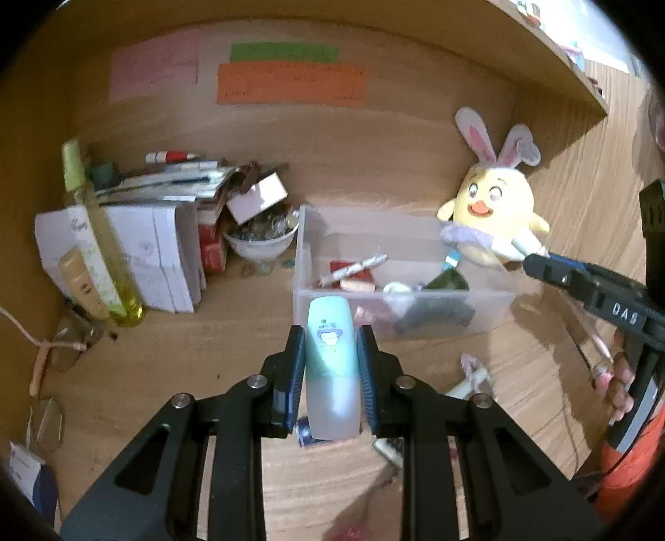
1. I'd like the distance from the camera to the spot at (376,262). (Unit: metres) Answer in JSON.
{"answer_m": 0.363}
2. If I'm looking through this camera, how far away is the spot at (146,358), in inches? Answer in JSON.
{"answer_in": 8.1}
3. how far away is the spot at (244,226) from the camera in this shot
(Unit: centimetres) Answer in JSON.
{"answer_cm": 31.1}
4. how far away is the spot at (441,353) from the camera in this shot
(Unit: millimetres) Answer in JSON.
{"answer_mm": 260}
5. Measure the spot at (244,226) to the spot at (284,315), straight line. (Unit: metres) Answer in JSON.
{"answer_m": 0.126}
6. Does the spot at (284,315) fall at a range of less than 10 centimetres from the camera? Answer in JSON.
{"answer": false}
